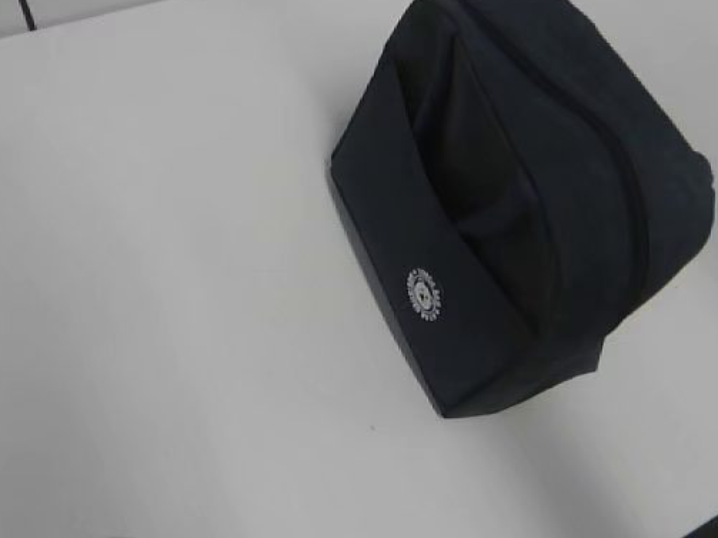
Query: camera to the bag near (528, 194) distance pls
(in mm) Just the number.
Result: 331
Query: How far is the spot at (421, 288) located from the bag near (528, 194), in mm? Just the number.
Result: 111
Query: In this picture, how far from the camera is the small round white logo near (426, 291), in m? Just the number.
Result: 0.42
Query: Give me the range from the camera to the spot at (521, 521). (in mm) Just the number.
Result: 421
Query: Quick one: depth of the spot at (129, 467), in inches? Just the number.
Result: 16
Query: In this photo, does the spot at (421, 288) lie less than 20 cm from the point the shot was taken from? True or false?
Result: False
